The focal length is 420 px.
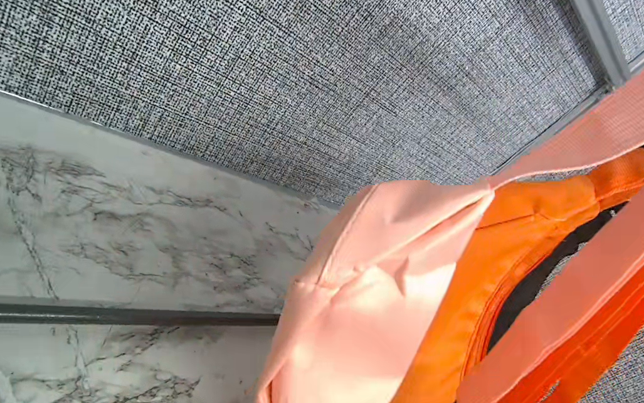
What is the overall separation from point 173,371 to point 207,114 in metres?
0.308

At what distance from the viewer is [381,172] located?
0.749 m

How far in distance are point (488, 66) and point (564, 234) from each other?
399 mm

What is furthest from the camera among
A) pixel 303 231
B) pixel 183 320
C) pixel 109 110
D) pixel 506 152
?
pixel 506 152

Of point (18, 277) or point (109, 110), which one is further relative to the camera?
point (109, 110)

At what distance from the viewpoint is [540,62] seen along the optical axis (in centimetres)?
67.4

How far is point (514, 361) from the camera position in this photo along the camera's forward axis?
0.265 metres

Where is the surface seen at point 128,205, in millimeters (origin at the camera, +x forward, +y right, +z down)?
(448, -195, 6)

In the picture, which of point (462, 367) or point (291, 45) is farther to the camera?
point (291, 45)

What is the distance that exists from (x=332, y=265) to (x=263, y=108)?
1.298 feet

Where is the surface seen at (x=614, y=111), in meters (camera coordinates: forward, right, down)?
(0.215, 0.155, -0.044)

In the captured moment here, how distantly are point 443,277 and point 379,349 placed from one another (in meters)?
0.060

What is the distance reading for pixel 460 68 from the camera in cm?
63.4

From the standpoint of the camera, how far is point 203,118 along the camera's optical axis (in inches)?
22.15

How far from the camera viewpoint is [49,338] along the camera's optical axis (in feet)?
1.072

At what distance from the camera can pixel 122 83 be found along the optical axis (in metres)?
0.502

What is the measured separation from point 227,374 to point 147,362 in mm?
77

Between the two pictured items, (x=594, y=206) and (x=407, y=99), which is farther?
(x=407, y=99)

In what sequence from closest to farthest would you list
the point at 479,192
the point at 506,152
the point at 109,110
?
1. the point at 479,192
2. the point at 109,110
3. the point at 506,152

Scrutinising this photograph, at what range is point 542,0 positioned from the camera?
1.920 ft

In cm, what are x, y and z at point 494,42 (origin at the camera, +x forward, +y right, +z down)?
(61.8, 25.6, -21.5)

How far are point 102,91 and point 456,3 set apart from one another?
44.0cm

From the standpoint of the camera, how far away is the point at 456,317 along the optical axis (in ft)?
1.094
